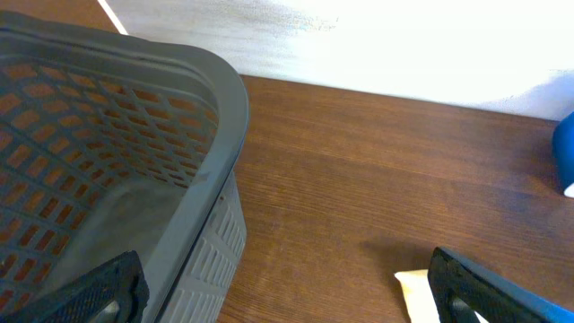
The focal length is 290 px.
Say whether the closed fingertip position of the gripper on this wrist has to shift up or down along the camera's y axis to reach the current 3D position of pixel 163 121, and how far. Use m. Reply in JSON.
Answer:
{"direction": "up", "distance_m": 0.075}

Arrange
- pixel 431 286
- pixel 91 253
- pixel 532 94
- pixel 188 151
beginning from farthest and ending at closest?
pixel 532 94 > pixel 91 253 > pixel 188 151 > pixel 431 286

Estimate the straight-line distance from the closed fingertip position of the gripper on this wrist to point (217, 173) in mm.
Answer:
80

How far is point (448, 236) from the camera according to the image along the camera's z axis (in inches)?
16.10

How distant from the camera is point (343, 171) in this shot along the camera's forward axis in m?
0.47

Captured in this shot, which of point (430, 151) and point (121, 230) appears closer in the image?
point (121, 230)

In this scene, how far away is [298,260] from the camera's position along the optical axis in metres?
0.41

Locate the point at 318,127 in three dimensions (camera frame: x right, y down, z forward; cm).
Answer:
(5.6, -6.1, 51.7)

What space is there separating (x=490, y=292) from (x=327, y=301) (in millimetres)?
347

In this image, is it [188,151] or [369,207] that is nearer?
[188,151]

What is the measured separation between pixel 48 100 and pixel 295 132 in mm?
341

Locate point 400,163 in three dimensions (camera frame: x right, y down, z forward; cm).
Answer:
(18.3, 0.2, 47.0)

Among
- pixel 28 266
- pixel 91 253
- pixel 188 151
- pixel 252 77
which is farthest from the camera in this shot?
pixel 252 77

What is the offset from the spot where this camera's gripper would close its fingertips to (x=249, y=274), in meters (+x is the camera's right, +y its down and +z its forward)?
(-0.051, 0.123, 0.309)

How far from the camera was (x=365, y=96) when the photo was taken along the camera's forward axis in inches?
21.37

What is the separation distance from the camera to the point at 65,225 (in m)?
0.39

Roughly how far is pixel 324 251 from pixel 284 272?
0.204 ft

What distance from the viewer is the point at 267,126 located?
52.8 cm

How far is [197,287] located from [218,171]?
0.431ft

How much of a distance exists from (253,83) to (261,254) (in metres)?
0.33

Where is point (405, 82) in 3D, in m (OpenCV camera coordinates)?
(0.207, -0.139, 0.508)

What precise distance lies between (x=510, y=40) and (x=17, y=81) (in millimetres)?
591

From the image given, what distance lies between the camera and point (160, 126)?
0.30 meters

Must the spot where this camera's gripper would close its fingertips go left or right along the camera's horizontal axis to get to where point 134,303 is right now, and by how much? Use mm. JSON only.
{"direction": "left", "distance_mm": 47}

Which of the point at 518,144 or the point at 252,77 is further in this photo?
the point at 252,77

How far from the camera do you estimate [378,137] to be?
497mm

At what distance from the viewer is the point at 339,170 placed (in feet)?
1.55
